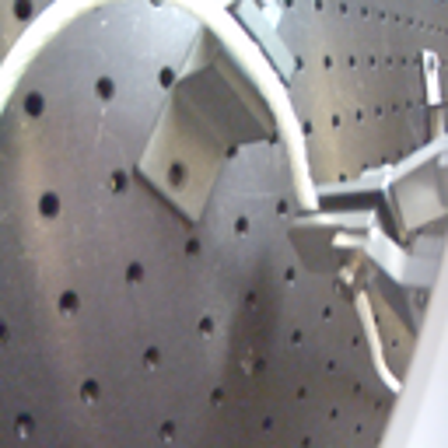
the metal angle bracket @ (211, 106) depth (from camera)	12.7 centimeters
